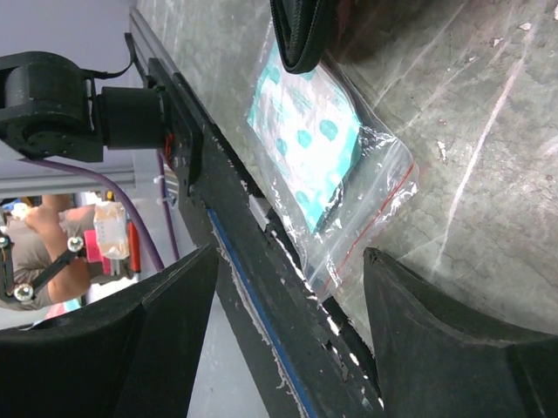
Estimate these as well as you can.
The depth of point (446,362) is six centimetres.
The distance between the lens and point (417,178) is thirteen centimetres.
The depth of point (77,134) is thirty-four centimetres.
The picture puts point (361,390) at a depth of seventeen centimetres.
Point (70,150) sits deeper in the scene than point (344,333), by eighteen centimetres.
